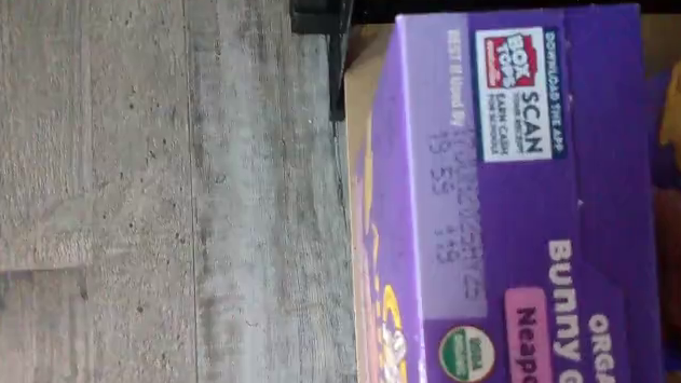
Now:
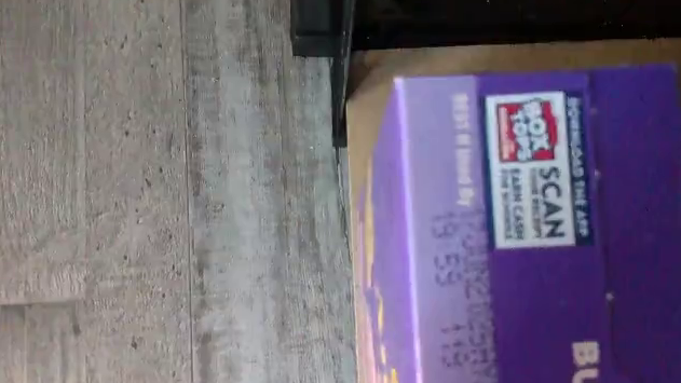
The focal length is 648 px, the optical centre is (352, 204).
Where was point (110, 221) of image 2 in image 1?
[116, 191]
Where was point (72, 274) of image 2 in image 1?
[80, 241]
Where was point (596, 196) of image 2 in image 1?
[569, 117]
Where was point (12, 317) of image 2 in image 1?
[21, 283]
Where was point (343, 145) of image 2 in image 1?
[340, 116]
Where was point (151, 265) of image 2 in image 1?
[156, 233]
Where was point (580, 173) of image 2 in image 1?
[556, 97]
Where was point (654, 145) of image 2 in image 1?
[620, 74]
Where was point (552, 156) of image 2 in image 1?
[532, 83]
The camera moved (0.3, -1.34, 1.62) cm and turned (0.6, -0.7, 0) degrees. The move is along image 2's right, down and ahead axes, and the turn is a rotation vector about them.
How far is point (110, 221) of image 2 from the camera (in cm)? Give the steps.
In image 1: (116, 191)
Lens distortion: small
With the camera's turn undone = (116, 191) rotated by (-0.6, 0.7, 0) degrees = (125, 198)
Parallax in y = 198 − 221 = -23 px
Pixels from centre = 198 − 204 = -6 px
Depth = (focal length × move down − pixels from centre × move ahead) ÷ parallax = (648 × (-1.34) − (-6) × 1.62) ÷ (-23) = (-868.32 − (-9.72)) ÷ (-23) = -858.6 ÷ (-23) = 37.3 cm
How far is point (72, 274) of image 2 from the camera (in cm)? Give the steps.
In image 1: (80, 241)
Lens distortion: small
With the camera's turn undone = (80, 241) rotated by (-0.6, 0.7, 0) degrees = (89, 248)
Parallax in y = 248 − 274 = -26 px
Pixels from centre = 248 − 204 = 44 px
Depth = (focal length × move down − pixels from centre × move ahead) ÷ parallax = (648 × (-1.34) − 44 × 1.62) ÷ (-26) = (-868.32 − 71.28) ÷ (-26) = -939.6 ÷ (-26) = 36.1 cm
